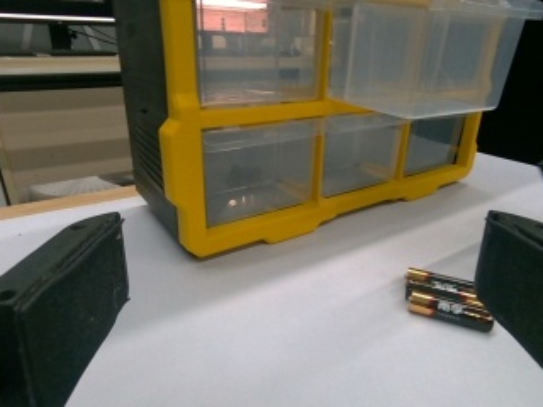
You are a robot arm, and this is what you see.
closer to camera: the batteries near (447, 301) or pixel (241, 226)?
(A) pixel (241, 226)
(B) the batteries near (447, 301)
(B)
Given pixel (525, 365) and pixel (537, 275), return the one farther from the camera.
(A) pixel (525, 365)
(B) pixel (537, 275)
(A)
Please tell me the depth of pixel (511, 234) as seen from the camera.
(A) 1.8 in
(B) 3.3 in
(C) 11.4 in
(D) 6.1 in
(B)
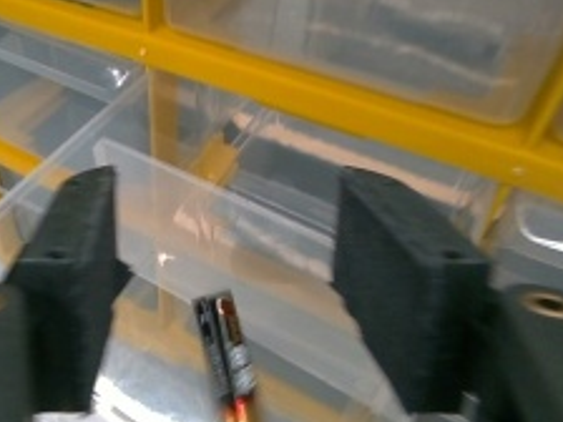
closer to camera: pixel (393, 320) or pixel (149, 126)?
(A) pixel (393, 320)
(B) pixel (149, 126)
(A)
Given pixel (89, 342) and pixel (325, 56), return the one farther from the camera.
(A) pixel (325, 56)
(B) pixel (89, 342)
(A)
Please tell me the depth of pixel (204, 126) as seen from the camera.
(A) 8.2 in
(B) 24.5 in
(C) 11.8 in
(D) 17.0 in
(A)
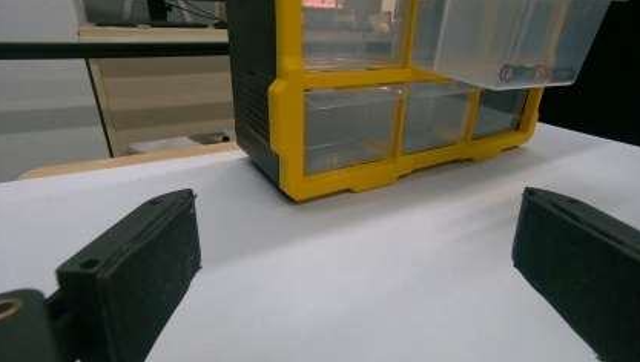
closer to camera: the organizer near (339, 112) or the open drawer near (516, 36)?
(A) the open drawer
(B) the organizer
(A)
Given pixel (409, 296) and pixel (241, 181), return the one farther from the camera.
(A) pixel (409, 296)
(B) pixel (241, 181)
(B)
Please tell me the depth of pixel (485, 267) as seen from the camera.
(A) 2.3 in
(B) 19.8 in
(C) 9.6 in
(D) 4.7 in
(C)
